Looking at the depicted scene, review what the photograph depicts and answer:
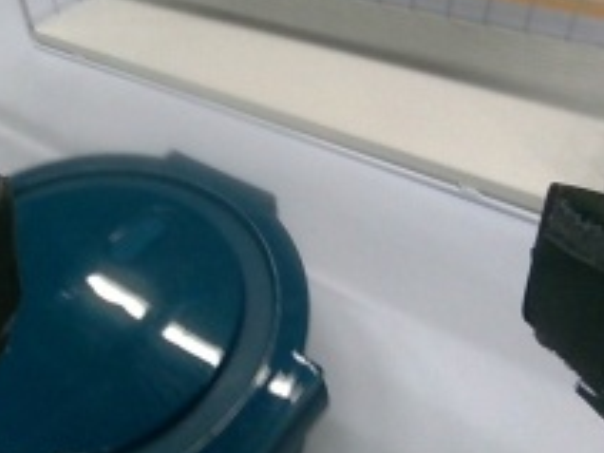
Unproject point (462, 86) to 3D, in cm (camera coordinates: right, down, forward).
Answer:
(9.2, -8.2, 37.4)

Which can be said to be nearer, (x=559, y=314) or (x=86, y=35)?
(x=559, y=314)

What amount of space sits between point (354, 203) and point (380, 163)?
0.104ft

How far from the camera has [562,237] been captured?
9.2 centimetres

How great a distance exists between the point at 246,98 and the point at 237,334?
0.22 metres

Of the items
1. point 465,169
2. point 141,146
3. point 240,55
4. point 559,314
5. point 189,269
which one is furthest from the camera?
point 240,55

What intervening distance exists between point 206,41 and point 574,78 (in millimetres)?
229

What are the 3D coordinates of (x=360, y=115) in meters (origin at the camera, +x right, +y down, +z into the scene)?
(0.032, -0.063, 0.353)

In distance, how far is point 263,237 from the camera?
206mm

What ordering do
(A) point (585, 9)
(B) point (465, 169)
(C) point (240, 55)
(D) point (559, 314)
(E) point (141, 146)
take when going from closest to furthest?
1. (D) point (559, 314)
2. (B) point (465, 169)
3. (E) point (141, 146)
4. (C) point (240, 55)
5. (A) point (585, 9)

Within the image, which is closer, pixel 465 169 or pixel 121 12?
pixel 465 169

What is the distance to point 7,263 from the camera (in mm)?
81

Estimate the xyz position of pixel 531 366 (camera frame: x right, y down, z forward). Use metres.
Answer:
(0.087, 0.053, 0.258)

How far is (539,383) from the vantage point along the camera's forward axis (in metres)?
0.25

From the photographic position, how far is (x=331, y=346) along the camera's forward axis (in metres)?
0.26

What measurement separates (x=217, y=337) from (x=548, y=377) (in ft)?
0.46

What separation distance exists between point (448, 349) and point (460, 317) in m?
0.02

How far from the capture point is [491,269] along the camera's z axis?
29.3 cm

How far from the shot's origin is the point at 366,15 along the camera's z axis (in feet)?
1.45

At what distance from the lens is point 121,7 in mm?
459

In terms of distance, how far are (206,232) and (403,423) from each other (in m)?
0.10

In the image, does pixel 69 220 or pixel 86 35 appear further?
pixel 86 35

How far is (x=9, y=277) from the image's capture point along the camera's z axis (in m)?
0.08
